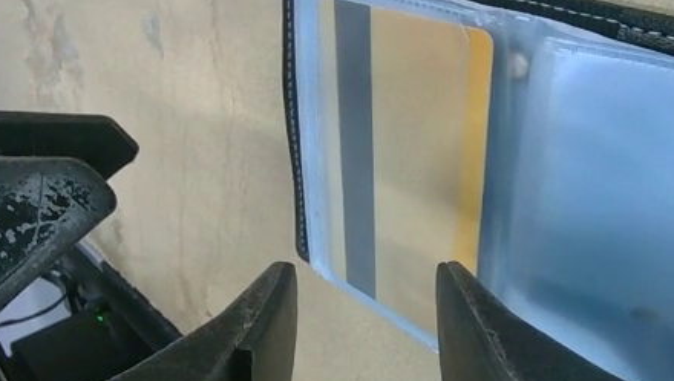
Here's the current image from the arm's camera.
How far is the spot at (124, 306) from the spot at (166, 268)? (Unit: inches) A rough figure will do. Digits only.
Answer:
3
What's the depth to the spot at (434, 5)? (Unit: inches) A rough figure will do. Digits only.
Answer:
6
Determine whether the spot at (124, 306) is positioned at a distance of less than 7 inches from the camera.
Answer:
No.
